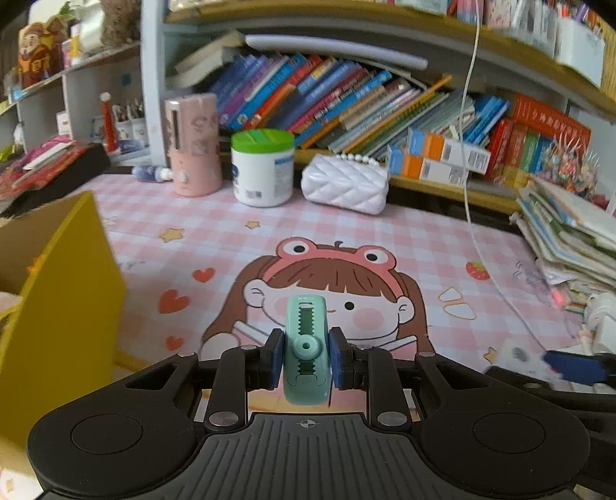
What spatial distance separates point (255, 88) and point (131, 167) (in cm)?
35.2

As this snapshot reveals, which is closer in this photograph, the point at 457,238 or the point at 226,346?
the point at 226,346

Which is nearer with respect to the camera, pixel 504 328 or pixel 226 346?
pixel 226 346

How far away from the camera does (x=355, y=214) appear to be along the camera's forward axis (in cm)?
41.2

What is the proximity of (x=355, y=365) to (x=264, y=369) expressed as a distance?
3.4cm

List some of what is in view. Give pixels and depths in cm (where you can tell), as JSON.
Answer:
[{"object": "pink cylinder", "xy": [193, 146], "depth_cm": 37.8}, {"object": "small mint-green stapler remover", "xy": [307, 345], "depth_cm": 14.1}, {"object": "white quilted purse", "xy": [344, 184], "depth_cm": 38.0}, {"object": "yellow box", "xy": [57, 308]}, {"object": "green lid", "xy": [262, 142], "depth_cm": 35.6}, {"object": "pink checked desk mat", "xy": [404, 238], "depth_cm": 37.1}]

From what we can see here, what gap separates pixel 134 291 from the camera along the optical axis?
0.861 feet

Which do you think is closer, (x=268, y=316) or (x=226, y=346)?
(x=226, y=346)

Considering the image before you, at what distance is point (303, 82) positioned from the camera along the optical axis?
439mm

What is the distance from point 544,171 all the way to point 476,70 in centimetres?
24.2

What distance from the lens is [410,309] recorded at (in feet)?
0.894

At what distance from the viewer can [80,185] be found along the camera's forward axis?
48.0 centimetres

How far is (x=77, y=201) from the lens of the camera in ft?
0.618

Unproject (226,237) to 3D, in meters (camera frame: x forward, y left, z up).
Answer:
(0.347, 0.103, 0.034)

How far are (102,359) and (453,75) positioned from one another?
0.641 meters

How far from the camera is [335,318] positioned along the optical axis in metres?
0.259

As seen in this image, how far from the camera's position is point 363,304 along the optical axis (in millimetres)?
274

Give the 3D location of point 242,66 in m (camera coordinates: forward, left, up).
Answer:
(0.435, 0.127, 0.374)
